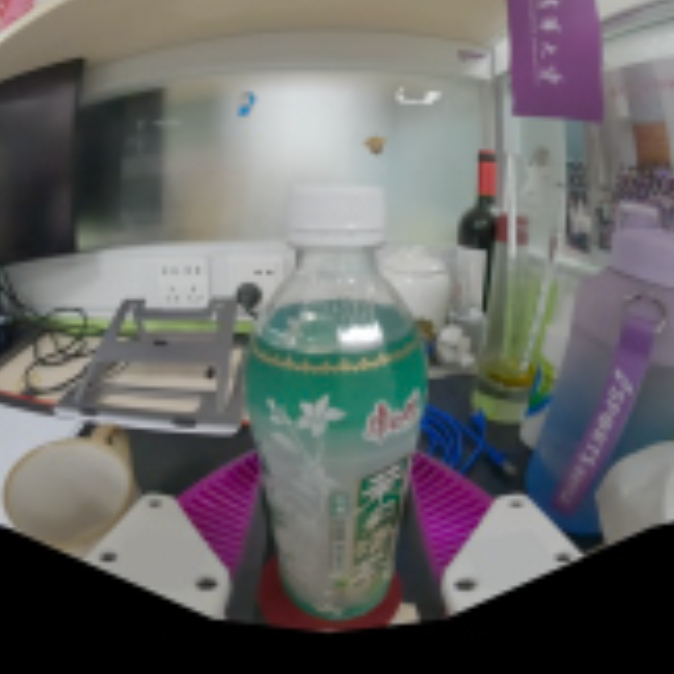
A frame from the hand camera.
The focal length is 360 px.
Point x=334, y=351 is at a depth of 4 inches.
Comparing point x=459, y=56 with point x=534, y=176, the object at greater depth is point x=459, y=56.
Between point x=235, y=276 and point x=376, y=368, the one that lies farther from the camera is point x=235, y=276.
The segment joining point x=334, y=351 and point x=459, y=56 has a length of 22 inches.
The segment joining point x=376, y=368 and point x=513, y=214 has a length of 13 inches.
